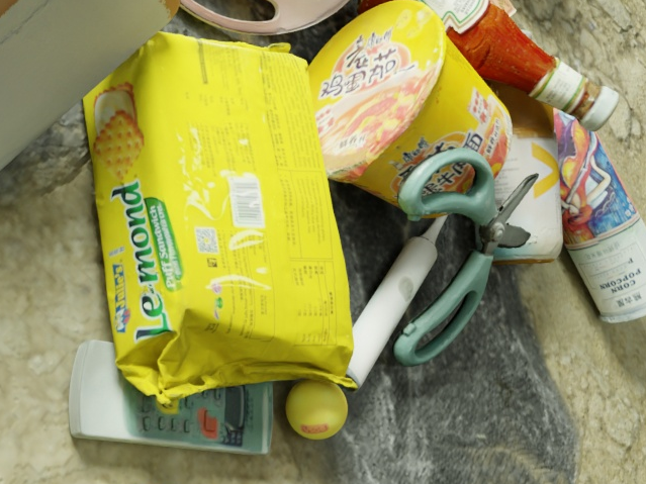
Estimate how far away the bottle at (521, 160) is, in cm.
75.5
